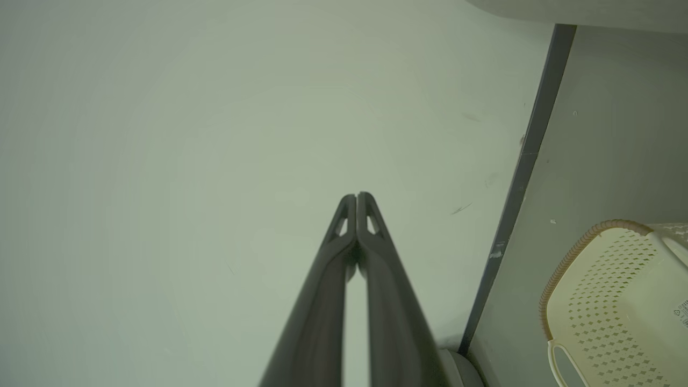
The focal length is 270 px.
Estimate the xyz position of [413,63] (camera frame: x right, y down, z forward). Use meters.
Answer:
(0.124, -0.280, 0.485)

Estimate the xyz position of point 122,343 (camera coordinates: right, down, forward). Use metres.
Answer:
(-0.538, 0.311, 0.617)

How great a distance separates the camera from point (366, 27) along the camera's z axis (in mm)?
456

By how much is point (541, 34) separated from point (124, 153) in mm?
816

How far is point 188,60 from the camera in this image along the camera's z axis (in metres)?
0.442

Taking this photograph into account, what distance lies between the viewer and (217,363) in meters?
0.680

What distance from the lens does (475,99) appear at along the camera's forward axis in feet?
1.718

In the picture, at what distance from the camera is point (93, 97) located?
438 mm

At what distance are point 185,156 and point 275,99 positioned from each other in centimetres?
20.2

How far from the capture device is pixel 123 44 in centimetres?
41.8

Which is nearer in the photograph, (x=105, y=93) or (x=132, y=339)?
(x=105, y=93)

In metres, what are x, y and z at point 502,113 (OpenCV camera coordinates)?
(0.323, -0.208, 0.540)

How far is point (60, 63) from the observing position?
41.2cm

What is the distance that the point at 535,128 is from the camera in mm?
555

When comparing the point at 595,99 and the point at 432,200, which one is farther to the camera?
the point at 432,200

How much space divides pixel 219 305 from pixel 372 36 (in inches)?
25.60

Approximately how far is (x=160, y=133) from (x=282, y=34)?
0.282m

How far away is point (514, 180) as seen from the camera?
0.599 m

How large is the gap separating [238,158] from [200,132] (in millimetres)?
79

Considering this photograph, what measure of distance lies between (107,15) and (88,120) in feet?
0.575
